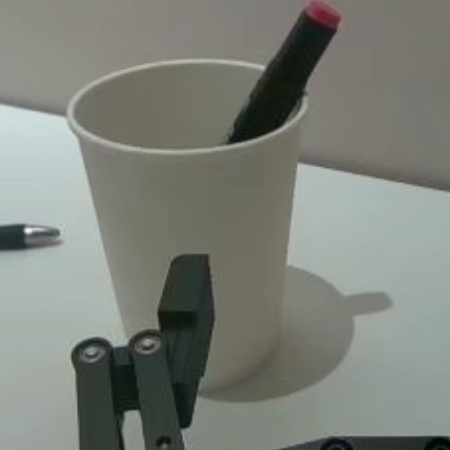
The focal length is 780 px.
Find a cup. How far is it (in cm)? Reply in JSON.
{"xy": [177, 191], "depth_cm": 25.5}
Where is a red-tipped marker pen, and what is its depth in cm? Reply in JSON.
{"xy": [278, 90], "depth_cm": 28.9}
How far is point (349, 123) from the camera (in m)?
0.474
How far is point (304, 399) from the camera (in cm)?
30.5
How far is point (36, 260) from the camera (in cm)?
38.7
